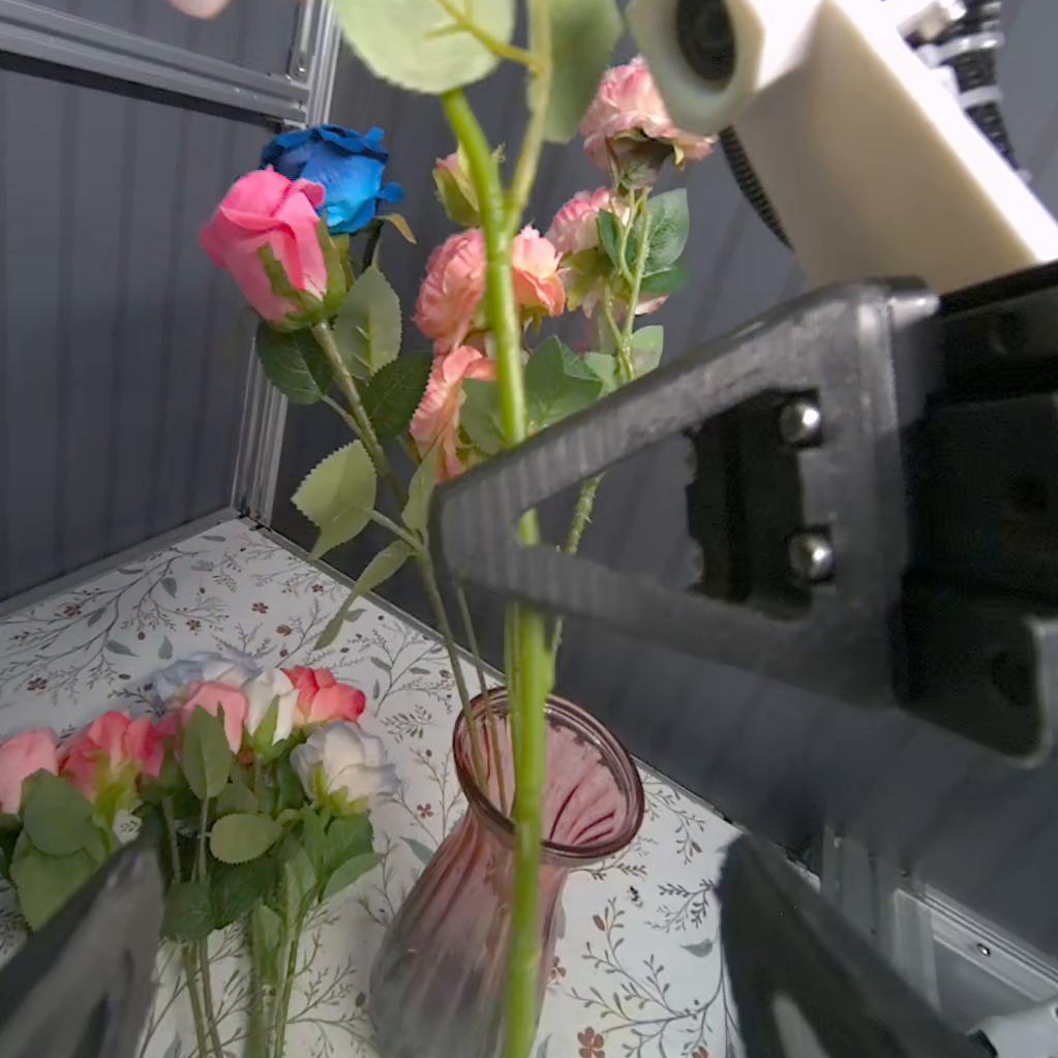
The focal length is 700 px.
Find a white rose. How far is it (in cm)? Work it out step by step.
Pixel: (345, 768)
Endpoints: (306, 790), (384, 746)
Apparent size = sqrt((384 - 306)**2 + (790 - 746)**2) = 90 px
Real size ~ 6.5 cm
Distance from the camera = focal length * real size / apparent size = 700 * 6.5 / 90 = 50.6 cm
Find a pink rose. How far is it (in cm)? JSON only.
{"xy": [7, 764], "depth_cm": 46.6}
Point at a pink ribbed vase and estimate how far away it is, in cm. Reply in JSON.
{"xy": [442, 962], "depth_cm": 36.9}
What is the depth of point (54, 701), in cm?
57.0
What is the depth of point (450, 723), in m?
0.660
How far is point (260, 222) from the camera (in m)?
0.271
